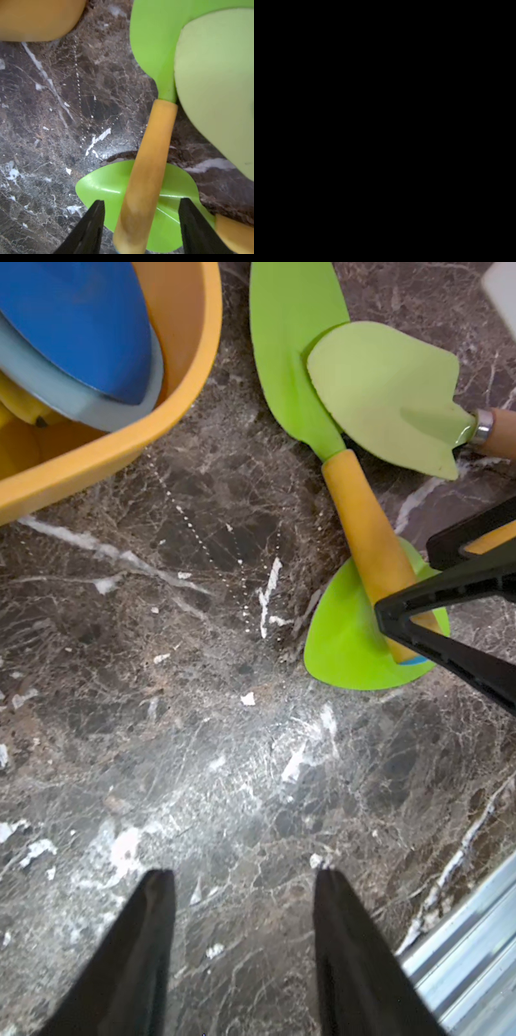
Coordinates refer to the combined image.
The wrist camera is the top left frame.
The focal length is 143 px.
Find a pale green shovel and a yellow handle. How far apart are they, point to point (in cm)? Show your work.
Pale green shovel: pixel (245, 77), depth ~ 8.5 cm
Yellow handle: pixel (148, 153), depth ~ 9.2 cm
Offset in the image plane ~ 7.2 cm
Depth offset = 9.2 - 8.5 = 0.7 cm
Straight-line distance = sqrt(offset in the image plane**2 + depth offset**2) = sqrt(7.2**2 + 0.7**2) = 7.2 cm
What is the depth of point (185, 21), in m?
0.09
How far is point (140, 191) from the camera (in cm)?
9.0
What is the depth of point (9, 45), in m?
0.14
